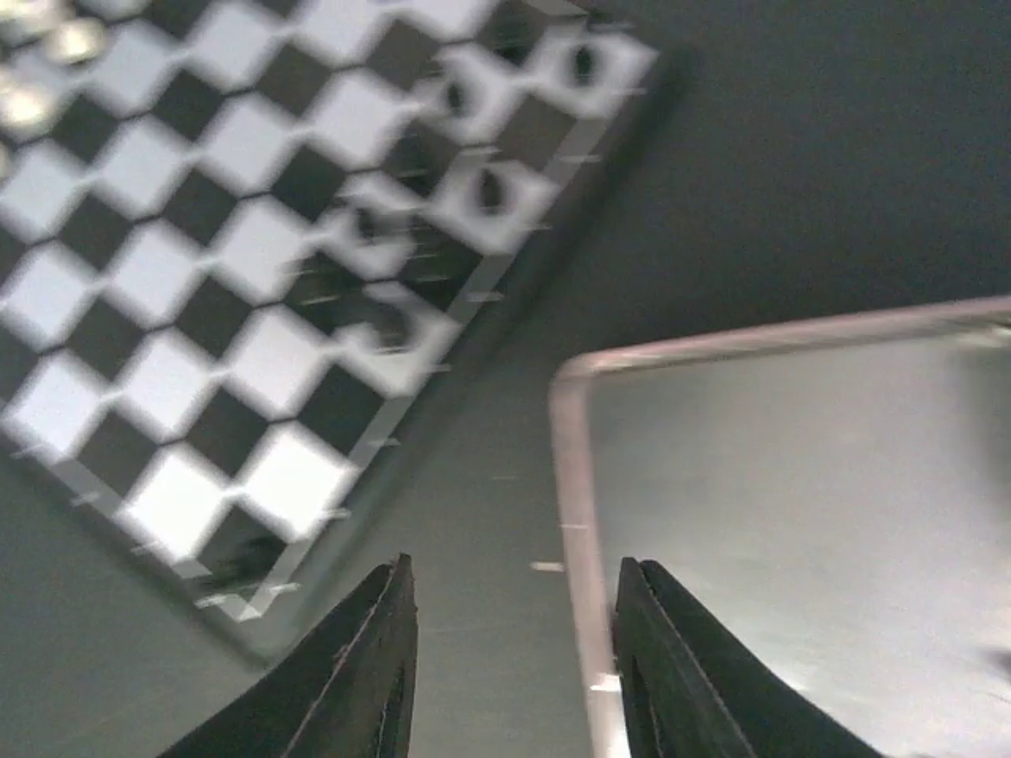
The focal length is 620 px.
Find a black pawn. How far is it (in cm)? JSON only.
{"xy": [490, 182], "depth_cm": 23.0}
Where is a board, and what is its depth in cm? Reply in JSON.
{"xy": [269, 201], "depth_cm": 23.9}
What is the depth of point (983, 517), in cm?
21.2
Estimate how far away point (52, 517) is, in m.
0.248
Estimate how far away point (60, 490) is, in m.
0.233
